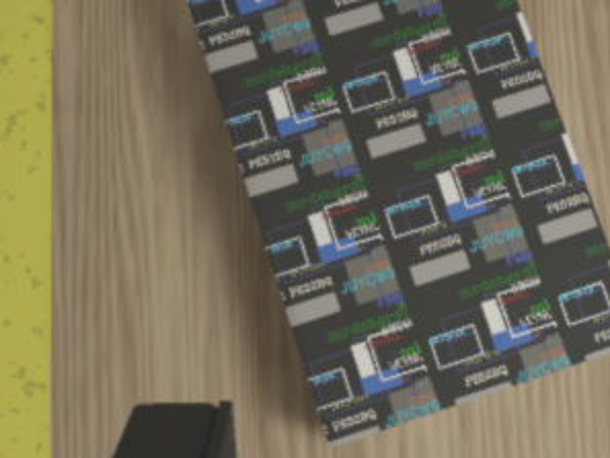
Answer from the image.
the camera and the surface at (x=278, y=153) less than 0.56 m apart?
Yes.
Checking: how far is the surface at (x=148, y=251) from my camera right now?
0.332 m.
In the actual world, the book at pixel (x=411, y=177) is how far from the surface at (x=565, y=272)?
0.077 m.
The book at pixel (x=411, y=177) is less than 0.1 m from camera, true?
No.
